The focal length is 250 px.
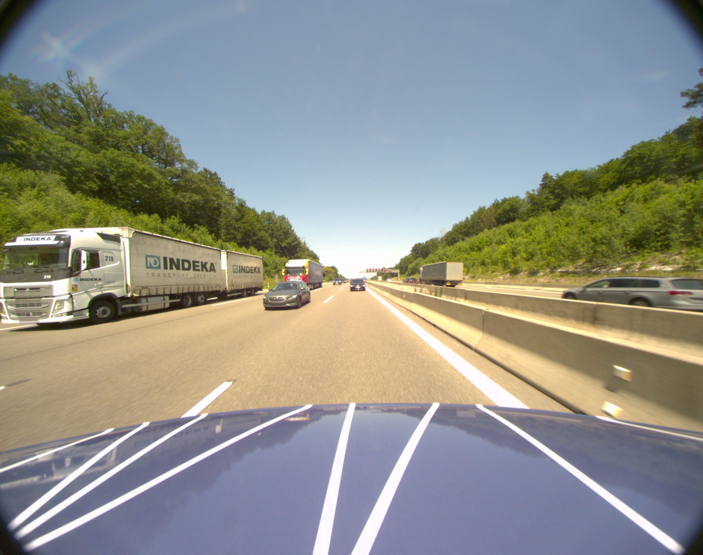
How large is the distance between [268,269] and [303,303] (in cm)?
5198

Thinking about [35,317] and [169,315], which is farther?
[169,315]

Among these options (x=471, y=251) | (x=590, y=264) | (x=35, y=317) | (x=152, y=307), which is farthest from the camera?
(x=471, y=251)

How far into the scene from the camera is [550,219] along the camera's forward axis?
5235 cm

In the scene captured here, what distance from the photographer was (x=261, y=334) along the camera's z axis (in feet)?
24.6

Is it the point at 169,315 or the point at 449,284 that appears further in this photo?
the point at 449,284

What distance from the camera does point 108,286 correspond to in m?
10.0

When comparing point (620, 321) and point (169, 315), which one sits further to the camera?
point (169, 315)

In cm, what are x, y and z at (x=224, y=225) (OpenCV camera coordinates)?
(-3605, -1534, 6908)

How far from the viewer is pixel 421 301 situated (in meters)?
9.40

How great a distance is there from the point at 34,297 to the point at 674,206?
49944 millimetres

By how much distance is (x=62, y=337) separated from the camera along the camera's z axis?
26.5ft

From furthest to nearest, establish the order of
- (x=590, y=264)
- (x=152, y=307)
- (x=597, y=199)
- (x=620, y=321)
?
(x=597, y=199)
(x=590, y=264)
(x=152, y=307)
(x=620, y=321)

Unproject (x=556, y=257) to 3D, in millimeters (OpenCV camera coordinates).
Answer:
(31751, -3484, 38498)

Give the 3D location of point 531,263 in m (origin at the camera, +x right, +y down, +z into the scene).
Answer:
(33.28, -3.11, 46.04)

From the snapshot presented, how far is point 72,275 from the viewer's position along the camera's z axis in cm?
882

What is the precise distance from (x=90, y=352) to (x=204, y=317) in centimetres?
535

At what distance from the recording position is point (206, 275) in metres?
16.6

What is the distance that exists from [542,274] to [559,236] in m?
9.96

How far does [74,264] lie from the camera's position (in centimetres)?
883

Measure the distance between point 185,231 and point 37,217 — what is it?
24.9m

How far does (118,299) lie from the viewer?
10.4 m

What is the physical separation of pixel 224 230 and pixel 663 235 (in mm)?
82808
